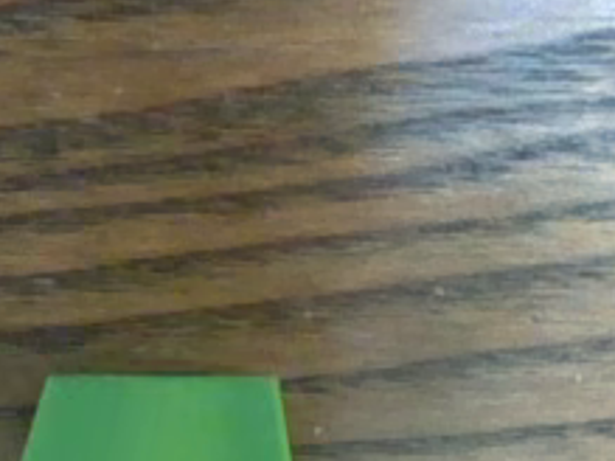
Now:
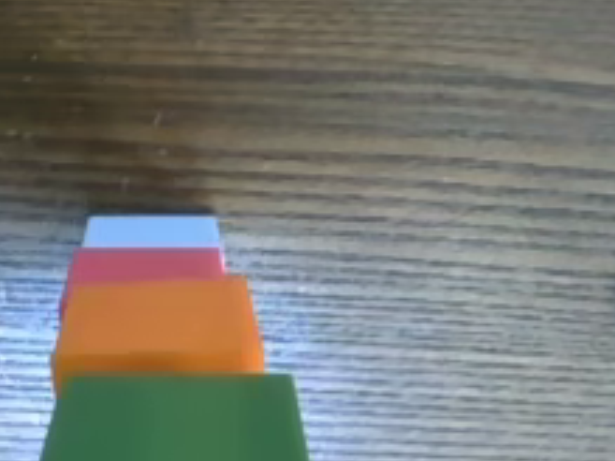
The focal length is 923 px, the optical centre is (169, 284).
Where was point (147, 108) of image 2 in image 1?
out of view
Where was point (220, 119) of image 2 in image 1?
out of view
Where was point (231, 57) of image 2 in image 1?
out of view
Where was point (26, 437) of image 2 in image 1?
out of view
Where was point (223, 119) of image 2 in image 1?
out of view
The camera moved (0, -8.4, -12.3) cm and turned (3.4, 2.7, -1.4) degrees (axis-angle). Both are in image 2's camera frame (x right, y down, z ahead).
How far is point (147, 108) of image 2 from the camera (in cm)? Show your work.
In image 1: out of view, so can't triangulate
Depth ≈ 17.9 cm
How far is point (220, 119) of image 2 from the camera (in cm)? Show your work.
In image 1: out of view, so can't triangulate
Depth ≈ 18.0 cm
